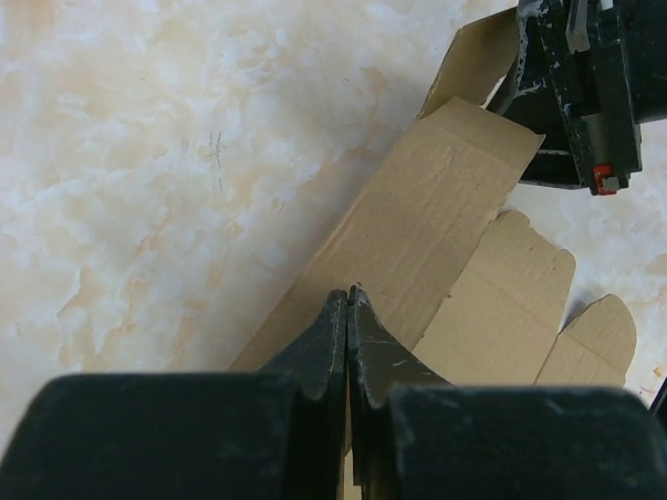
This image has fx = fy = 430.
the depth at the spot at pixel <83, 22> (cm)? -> 26
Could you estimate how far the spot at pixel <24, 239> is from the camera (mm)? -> 229
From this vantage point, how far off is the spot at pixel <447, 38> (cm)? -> 30
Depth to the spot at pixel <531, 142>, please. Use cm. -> 18
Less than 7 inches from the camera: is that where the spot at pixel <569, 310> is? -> No.
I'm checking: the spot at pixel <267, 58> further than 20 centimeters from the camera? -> Yes.
